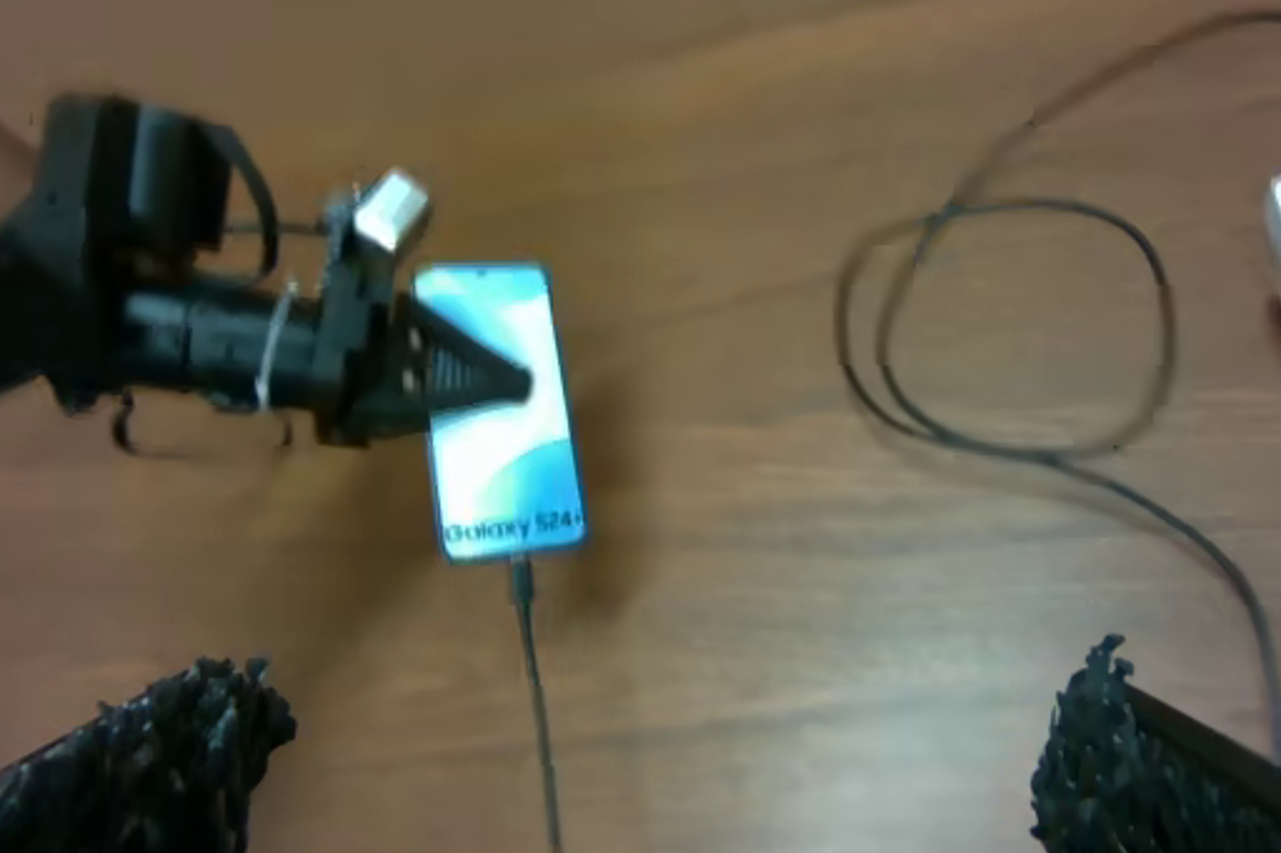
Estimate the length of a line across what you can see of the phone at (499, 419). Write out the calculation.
Real size ≈ 15.4 cm
Edges: (482, 263), (515, 556)
Size in the image = √((515 − 482)² + (556 − 263)²) = 295 px
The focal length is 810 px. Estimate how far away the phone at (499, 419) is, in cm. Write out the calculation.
Distance = focal length × real size ÷ size in the image = 810 × 15.4 ÷ 295 = 42.3 cm
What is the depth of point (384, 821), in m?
0.48
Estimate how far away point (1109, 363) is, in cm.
46.4
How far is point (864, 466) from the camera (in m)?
0.48
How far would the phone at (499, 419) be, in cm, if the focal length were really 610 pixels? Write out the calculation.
Distance = focal length × real size ÷ size in the image = 610 × 15.4 ÷ 295 = 31.8 cm
